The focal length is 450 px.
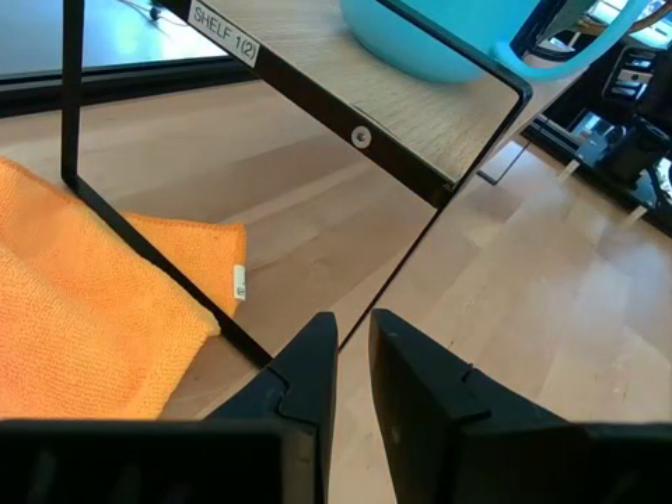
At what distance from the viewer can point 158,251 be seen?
10.01 inches

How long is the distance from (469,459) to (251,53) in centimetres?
15.5

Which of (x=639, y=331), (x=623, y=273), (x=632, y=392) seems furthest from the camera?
(x=623, y=273)

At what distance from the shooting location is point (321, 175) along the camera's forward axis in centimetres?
40.2

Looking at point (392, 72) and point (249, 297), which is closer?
point (392, 72)

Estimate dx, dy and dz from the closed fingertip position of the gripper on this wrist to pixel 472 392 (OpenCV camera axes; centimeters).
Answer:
(1.8, 0.0, -4.2)

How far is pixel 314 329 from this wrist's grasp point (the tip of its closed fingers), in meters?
0.017

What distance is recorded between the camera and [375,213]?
397 mm

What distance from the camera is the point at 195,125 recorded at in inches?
14.63

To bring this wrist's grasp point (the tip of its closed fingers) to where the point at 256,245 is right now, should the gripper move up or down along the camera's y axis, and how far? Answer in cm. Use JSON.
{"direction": "up", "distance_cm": 2.4}

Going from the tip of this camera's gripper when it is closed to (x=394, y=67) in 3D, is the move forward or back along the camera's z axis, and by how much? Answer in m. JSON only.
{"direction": "forward", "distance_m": 0.089}

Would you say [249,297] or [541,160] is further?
[541,160]

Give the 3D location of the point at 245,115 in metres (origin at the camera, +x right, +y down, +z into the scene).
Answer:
(-0.085, -0.127, 0.417)

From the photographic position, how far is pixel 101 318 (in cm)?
19.9

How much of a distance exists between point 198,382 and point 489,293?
10.16 inches

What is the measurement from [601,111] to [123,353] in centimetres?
101.5

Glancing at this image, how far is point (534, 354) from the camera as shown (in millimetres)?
353

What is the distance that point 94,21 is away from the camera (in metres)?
0.423

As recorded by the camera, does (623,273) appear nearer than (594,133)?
Yes

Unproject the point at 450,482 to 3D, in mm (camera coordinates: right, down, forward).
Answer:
(14, 28, 56)

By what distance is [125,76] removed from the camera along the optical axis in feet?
1.175

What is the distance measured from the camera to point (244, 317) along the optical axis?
0.260 meters

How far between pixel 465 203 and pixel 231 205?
0.264 metres

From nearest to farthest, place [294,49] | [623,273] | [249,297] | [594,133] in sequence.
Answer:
[294,49] → [249,297] → [623,273] → [594,133]

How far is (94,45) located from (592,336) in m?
0.511

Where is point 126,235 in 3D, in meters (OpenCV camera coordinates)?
(-0.123, -0.009, 0.257)

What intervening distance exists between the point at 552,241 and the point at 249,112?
346mm
